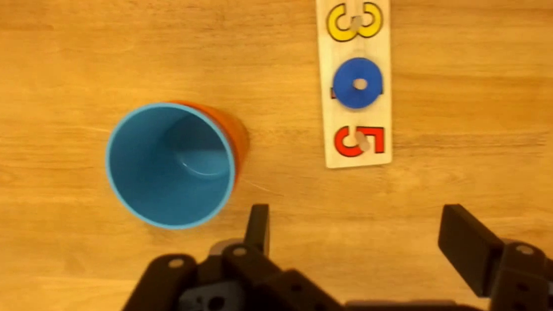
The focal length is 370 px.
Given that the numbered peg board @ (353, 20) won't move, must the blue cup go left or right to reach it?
right
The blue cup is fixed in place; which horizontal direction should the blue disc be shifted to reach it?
left
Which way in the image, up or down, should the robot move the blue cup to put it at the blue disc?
up
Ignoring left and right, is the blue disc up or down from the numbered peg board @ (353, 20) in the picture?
down
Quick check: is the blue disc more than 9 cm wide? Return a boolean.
false
